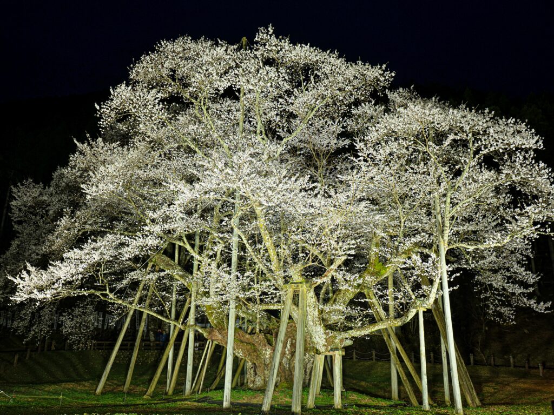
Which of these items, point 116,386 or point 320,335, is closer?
point 320,335

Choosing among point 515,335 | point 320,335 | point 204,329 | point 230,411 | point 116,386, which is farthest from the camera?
point 515,335

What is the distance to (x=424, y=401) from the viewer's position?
12953mm

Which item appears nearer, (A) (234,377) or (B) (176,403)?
(B) (176,403)

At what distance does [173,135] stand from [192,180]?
337cm

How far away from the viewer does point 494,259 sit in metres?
15.6

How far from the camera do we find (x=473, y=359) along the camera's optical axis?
2227 cm

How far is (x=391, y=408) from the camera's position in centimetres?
1306

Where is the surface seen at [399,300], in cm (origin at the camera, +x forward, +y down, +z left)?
(1288, 280, -369)

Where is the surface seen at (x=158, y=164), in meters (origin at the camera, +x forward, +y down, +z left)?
(16.92, -1.72, 4.70)

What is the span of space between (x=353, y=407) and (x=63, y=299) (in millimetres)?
17437

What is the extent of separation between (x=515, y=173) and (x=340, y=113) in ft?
21.8

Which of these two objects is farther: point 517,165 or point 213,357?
point 213,357

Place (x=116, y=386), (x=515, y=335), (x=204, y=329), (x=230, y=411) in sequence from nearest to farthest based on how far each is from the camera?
(x=230, y=411), (x=204, y=329), (x=116, y=386), (x=515, y=335)

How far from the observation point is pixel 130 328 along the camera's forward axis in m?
32.2

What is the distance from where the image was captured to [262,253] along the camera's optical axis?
47.4 ft

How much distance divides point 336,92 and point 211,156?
4996 millimetres

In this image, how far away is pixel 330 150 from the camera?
58.4ft

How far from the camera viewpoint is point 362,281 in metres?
13.8

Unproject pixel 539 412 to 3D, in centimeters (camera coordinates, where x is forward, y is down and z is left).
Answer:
(1223, 586, -750)

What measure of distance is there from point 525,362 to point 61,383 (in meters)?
22.0

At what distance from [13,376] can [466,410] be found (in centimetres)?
2056

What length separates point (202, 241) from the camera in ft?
61.8
